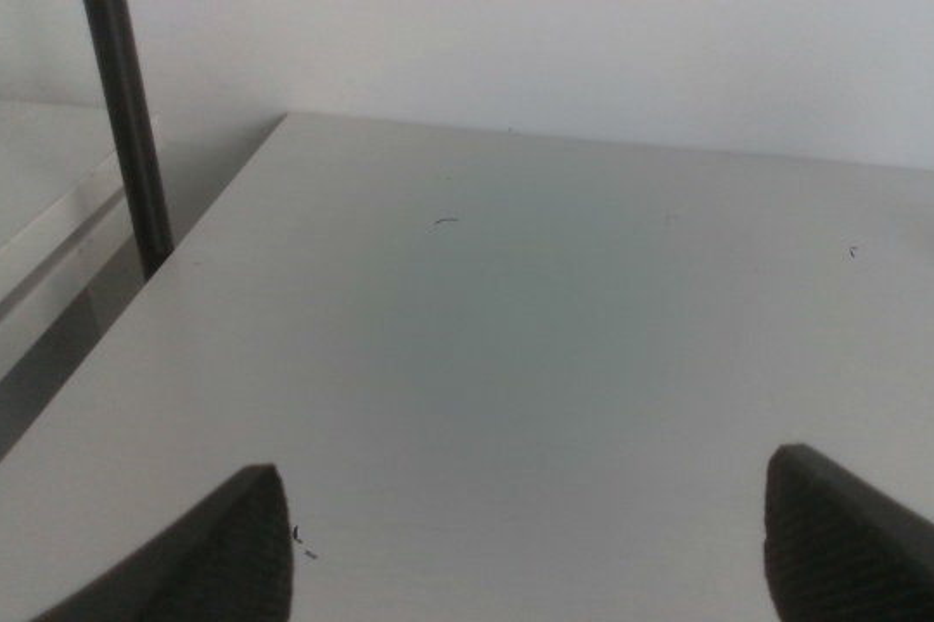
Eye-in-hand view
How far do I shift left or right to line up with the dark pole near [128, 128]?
0.193 metres to the left, roughly.
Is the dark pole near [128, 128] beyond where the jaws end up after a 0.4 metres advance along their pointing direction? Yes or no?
no
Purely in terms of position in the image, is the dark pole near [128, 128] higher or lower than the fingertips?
In the image, the dark pole near [128, 128] appears higher than the fingertips.
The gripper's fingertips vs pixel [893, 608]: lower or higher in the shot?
In the shot, the gripper's fingertips appear higher than pixel [893, 608].
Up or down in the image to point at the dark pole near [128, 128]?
Shift up.
